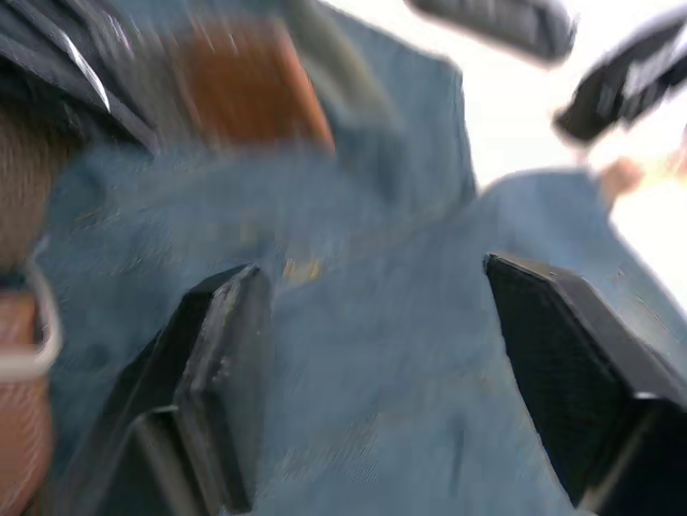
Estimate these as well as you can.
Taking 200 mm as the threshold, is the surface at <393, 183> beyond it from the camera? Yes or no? yes
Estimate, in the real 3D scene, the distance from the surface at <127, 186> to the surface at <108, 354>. ~85 mm
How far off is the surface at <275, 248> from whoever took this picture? ~219 mm
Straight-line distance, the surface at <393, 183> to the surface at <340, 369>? ~127 mm
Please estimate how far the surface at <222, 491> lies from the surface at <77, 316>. ~126 mm
